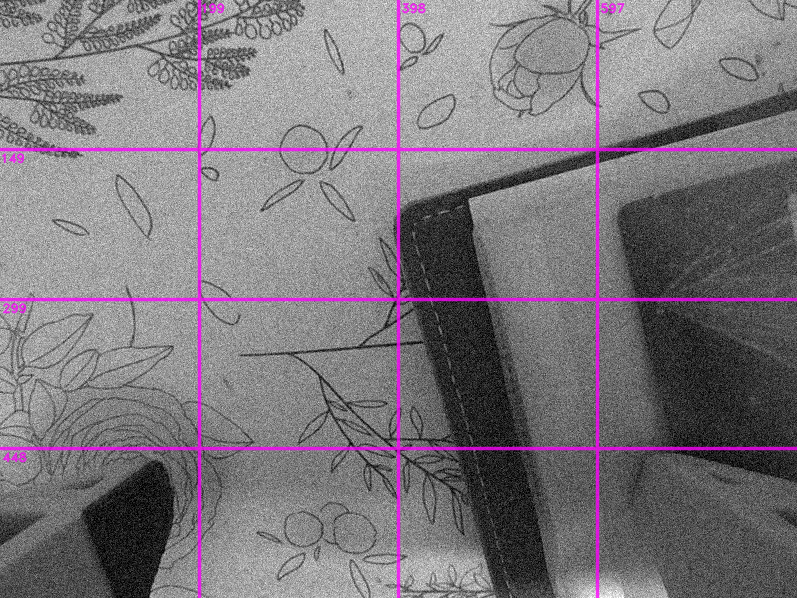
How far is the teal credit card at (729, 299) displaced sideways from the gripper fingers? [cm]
Right: 5.6 cm.
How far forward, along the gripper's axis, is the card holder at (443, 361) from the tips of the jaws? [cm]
0.9 cm.
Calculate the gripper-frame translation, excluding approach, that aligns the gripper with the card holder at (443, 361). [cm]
Right: 0.8 cm, up: 2.1 cm.
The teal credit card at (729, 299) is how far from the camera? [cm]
8.4 cm.
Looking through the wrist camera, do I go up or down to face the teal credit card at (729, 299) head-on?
Up.
